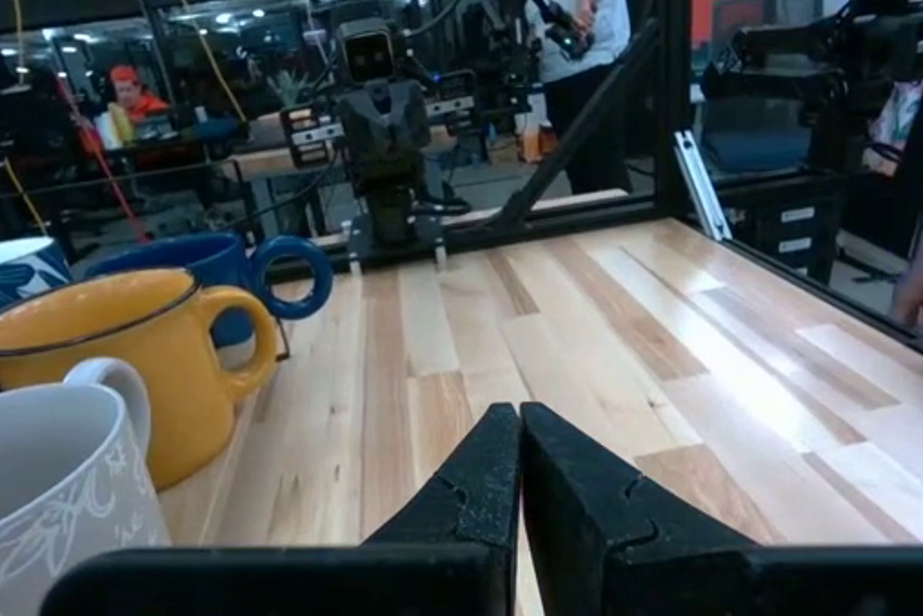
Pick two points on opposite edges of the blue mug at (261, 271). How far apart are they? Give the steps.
True span ~ 14.6 cm
Opposite edges: (143, 245), (330, 287)
Span in pixels = sqrt((330 - 143)**2 + (287 - 245)**2) = 192 px
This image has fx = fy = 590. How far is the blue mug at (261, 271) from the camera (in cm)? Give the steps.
Distance = focal length * true span / span in pixels = 590 * 14.6 / 192 = 44.9 cm
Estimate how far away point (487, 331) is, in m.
0.55
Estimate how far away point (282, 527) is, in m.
0.35
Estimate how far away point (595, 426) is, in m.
0.40
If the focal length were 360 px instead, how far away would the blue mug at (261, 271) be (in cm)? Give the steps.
Distance = focal length * true span / span in pixels = 360 * 14.6 / 192 = 27.4 cm
